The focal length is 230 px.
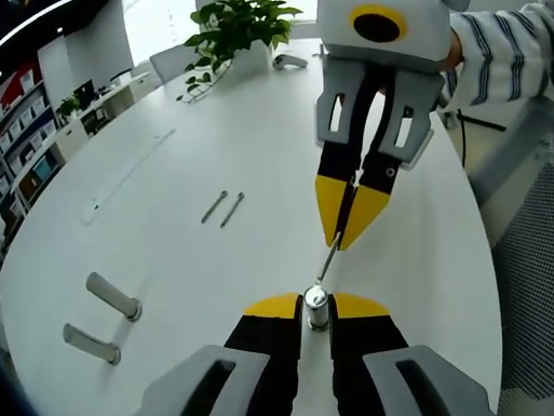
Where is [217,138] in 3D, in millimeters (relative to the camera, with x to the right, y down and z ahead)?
(-111, -123, 396)

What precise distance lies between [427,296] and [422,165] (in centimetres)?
18.6

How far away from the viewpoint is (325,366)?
0.453ft

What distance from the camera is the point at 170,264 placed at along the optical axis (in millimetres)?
227

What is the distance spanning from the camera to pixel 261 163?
1.044 ft

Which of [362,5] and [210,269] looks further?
[210,269]

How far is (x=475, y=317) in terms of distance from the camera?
0.12 metres

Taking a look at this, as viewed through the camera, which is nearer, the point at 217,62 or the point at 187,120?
the point at 187,120

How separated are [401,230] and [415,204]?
43 mm

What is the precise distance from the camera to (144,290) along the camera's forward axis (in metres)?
0.21

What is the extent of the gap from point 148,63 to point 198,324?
3.97m

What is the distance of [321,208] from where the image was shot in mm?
146

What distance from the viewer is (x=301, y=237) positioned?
223mm

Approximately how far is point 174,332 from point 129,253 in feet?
0.43

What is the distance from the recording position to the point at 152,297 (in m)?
0.20

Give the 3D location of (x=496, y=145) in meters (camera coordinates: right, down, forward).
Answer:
(0.275, -0.077, 0.182)

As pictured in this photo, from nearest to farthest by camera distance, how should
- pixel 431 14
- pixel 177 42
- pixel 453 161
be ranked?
pixel 431 14
pixel 453 161
pixel 177 42
